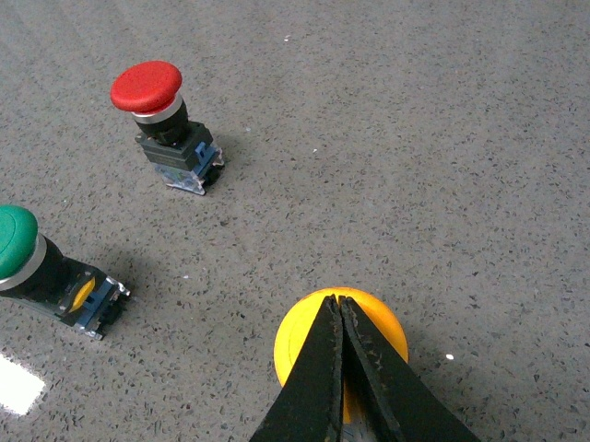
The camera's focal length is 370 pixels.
Operator: With the smaller red-capped button at column 146, row 87 as reference, answer right or left: where is the green button at column 19, row 227 in the image?
Robot: left
Operator: The smaller red-capped button at column 146, row 87 remains still. In the picture, must the green button at column 19, row 227 travel down or up to get to it?
Robot: up
Operator: Is the smaller red-capped button at column 146, row 87 too wide relative to a 1 centimeter gripper opening?
Robot: yep
